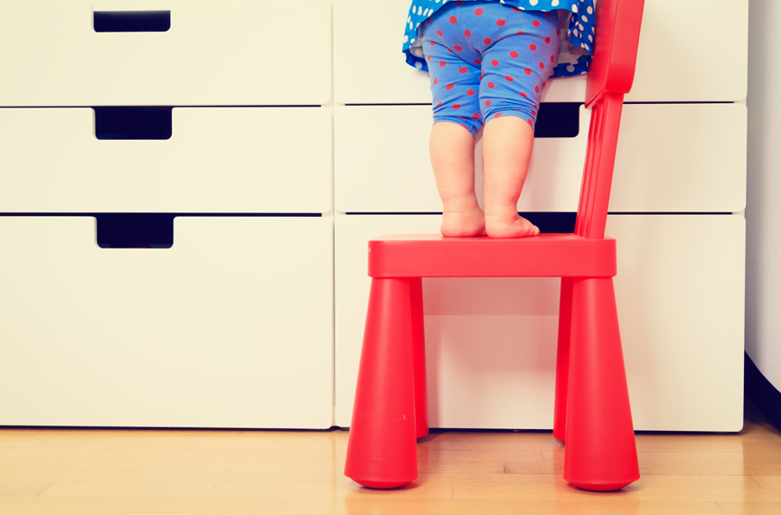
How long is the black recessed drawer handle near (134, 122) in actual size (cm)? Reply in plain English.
13.0 centimeters, roughly.
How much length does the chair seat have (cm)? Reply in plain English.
It comes to about 28.9 centimeters.
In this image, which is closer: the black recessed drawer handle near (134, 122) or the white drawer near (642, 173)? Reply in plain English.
Going with the white drawer.
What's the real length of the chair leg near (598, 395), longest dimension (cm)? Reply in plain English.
I'd say 24.4 centimeters.
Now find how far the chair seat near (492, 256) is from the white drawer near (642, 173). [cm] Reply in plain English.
Straight line: 31.4 centimeters.
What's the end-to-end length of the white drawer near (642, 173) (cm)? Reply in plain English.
I'd put the white drawer near (642, 173) at 57.8 centimeters.
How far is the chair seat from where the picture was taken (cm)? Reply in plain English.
Approximately 84.6 centimeters.
